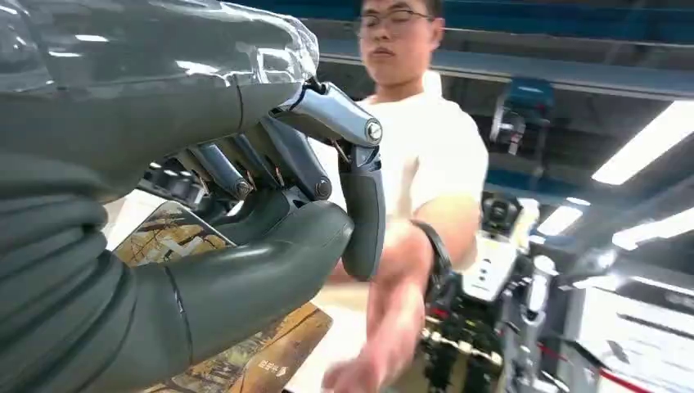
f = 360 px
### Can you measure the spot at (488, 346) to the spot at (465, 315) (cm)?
~18.0 cm

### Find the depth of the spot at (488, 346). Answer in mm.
Close to 1796 mm.

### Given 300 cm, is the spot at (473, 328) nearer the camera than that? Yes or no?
Yes.

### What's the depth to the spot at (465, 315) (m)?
Approximately 1.866 m.

